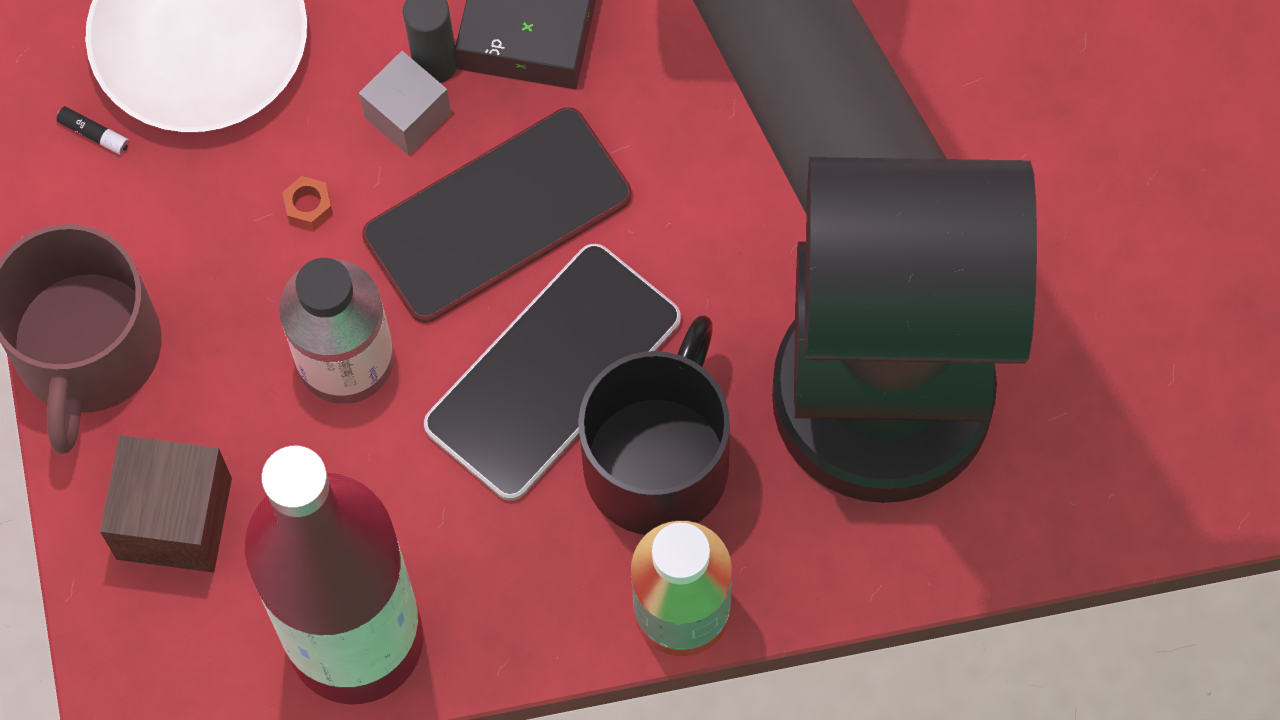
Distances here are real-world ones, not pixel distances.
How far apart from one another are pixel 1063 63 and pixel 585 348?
332 mm

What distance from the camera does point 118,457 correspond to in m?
1.89

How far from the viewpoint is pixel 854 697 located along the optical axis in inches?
111.48

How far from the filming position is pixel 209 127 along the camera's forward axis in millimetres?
1985

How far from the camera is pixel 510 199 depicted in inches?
78.17

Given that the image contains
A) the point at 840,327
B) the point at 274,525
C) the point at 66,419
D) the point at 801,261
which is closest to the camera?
the point at 840,327

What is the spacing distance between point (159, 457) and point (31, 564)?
1.03 metres

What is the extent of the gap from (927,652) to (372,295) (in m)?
1.07

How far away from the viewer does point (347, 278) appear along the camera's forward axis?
1.85 meters

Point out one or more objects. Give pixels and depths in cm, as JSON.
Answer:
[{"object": "block", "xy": [405, 103], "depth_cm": 197.6}, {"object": "bowl", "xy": [194, 57], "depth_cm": 202.4}]

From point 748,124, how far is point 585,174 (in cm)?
10.1

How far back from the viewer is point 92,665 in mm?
1907

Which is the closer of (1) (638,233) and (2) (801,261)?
(2) (801,261)

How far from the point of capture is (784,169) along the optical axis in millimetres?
1680

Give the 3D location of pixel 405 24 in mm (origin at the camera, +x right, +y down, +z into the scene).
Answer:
(-134, -191, 1959)

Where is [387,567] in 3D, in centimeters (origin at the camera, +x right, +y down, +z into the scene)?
(-12.7, 10.4, 172.7)

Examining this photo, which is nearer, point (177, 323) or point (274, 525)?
point (274, 525)

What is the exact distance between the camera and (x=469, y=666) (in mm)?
1903
